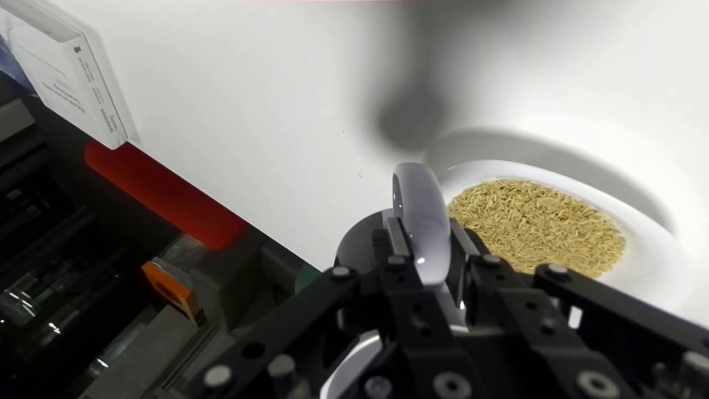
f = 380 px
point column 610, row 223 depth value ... 30.6 centimetres
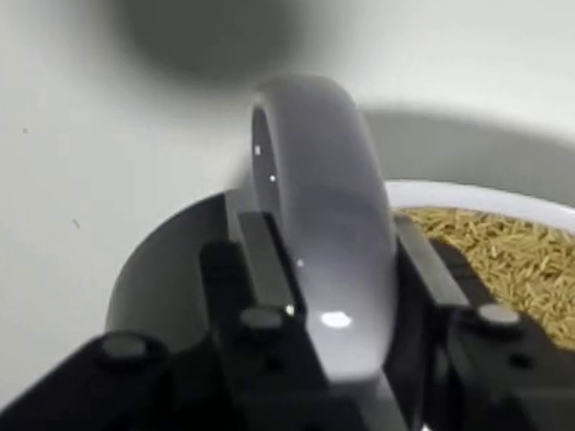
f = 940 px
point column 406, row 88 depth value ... 35.1 centimetres
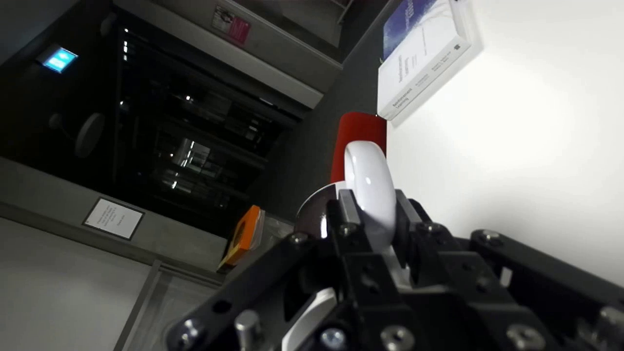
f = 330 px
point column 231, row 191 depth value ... 653.3 centimetres
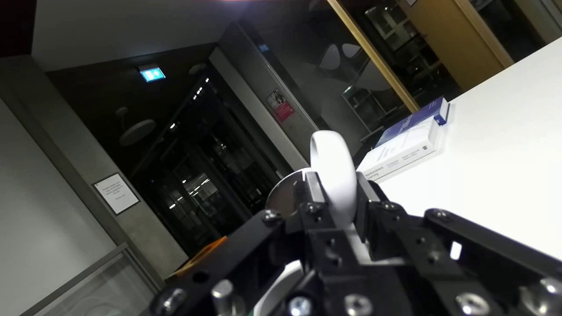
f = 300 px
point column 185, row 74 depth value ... 472.9 centimetres
